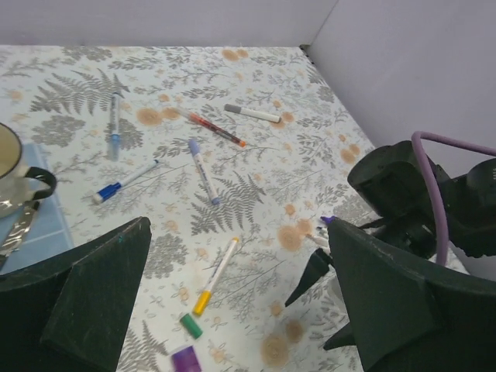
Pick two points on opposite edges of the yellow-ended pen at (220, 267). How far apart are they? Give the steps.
Physical span ≈ 12.3 cm
Edges: (196, 315), (235, 238)
Span in pixels = sqrt((235 - 196)^2 + (315 - 238)^2) = 86 px
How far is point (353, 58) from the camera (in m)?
0.782
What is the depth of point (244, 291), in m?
0.426
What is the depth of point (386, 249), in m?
0.101
